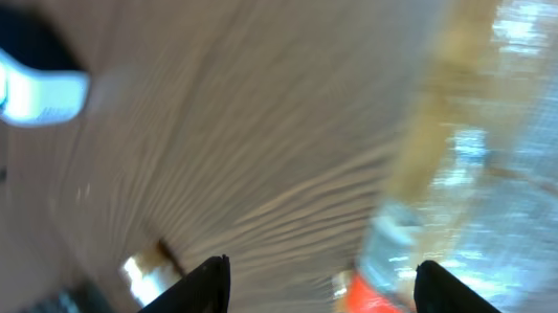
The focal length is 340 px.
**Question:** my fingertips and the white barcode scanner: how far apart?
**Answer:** roughly 39.2 centimeters

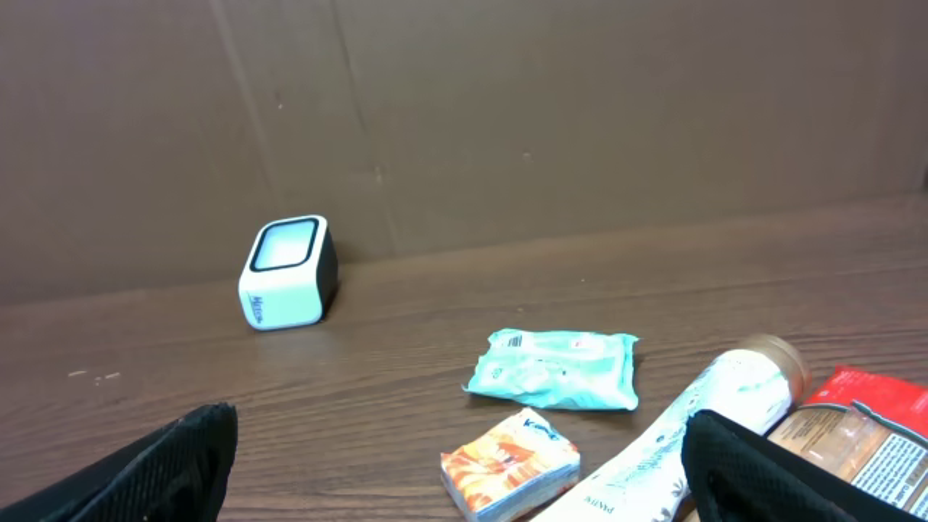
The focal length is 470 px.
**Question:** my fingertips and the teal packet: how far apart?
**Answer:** roughly 26.9 centimeters

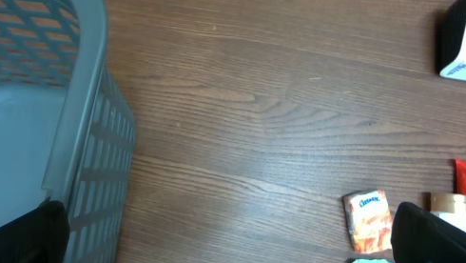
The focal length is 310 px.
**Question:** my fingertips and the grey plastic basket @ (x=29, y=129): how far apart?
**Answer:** roughly 43.0 centimeters

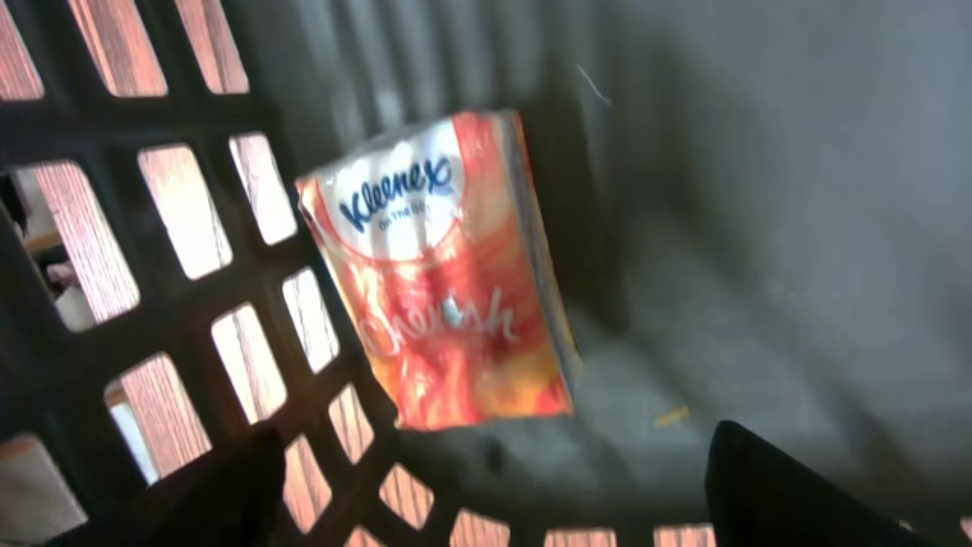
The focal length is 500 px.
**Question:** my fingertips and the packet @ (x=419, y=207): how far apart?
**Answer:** roughly 5.3 centimeters

